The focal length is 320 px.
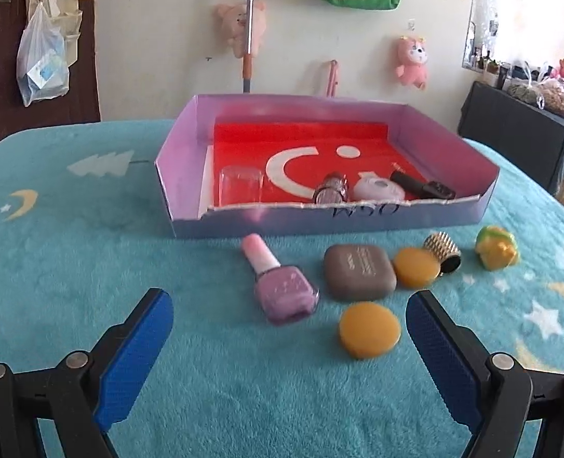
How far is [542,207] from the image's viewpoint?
34.1 centimetres

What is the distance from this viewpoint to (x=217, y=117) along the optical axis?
15.70 inches

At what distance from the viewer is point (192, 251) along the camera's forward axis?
0.798ft

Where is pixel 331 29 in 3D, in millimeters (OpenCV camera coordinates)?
(205, -821, 1134)

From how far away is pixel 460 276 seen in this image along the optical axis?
0.770ft

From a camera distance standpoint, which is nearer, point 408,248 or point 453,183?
point 408,248

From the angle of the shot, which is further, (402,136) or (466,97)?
(466,97)

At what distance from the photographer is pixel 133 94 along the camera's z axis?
1.218m

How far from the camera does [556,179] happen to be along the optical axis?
0.866 meters

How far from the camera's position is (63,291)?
0.192m

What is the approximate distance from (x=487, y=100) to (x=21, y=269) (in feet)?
5.500

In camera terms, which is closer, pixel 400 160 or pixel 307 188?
pixel 307 188

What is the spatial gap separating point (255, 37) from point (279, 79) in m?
0.238

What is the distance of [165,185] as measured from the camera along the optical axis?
0.753 ft

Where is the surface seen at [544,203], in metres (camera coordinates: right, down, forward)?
(0.382, -0.029, 0.351)

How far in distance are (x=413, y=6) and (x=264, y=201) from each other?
1.357 m

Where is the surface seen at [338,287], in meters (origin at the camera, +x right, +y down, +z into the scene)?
(0.037, 0.039, 0.207)

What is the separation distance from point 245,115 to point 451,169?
0.890 feet

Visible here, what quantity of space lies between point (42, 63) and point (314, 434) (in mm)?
999

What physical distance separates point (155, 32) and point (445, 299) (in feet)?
4.497

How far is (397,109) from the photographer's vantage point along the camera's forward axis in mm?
430

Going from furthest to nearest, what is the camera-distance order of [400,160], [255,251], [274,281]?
[400,160] > [255,251] > [274,281]

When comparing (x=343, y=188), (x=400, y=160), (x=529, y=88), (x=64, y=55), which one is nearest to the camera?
(x=343, y=188)
